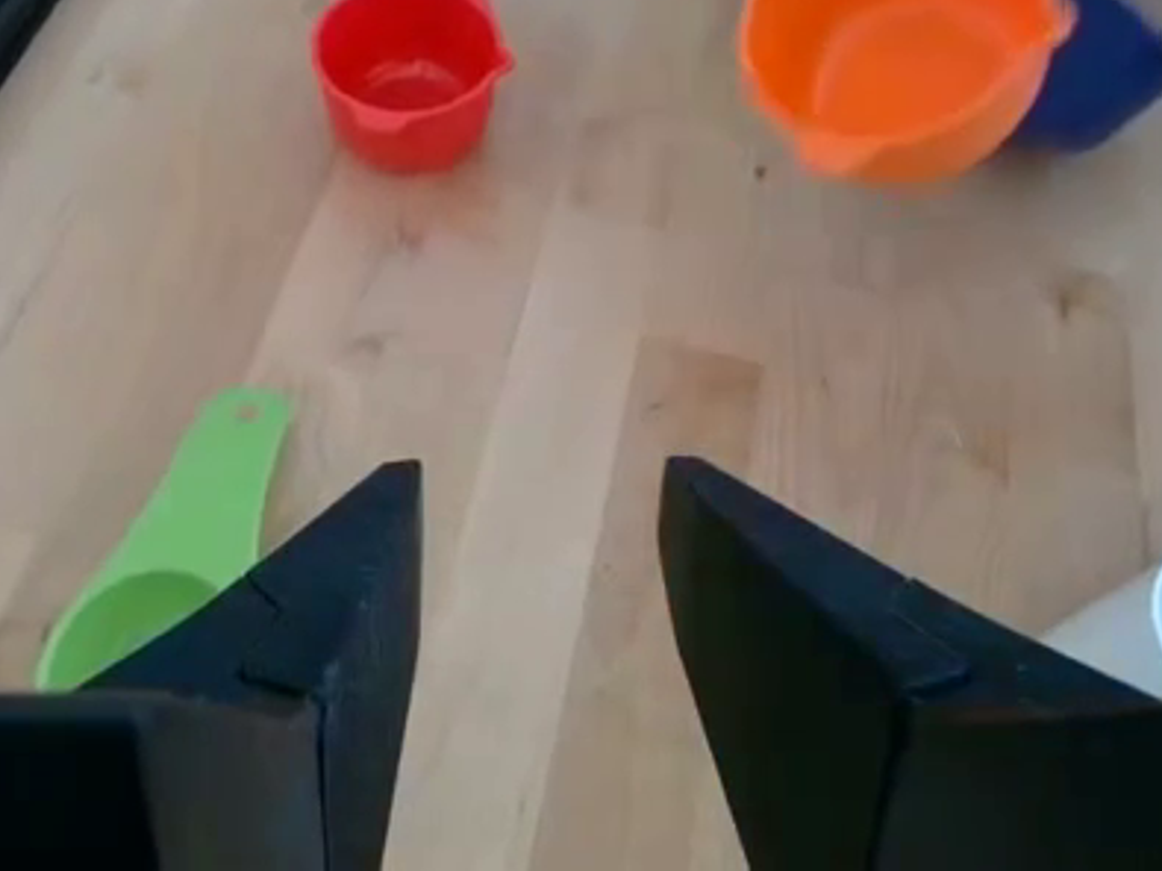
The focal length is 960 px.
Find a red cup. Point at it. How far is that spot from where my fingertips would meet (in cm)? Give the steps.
Where the fingertips would meet: pixel (549, 517), depth ≈ 11.0 cm
Red cup: pixel (410, 42), depth ≈ 40.3 cm
Forward = object depth - fingertip depth = 40.3 - 11.0 = 29.3 cm
Right of the fingertips ≈ -3.2 cm
Down from the fingertips ≈ -15.0 cm
Total distance = √(forward² + right² + down²) = √(29.3² + (-3.2)² + (-15.0)²) = 33.1 cm
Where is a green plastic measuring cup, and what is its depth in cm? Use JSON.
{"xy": [189, 548], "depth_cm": 29.5}
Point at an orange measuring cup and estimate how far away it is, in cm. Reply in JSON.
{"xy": [907, 19], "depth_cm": 27.2}
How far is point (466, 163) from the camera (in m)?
0.406
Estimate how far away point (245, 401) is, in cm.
33.1
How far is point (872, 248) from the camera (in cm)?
38.9
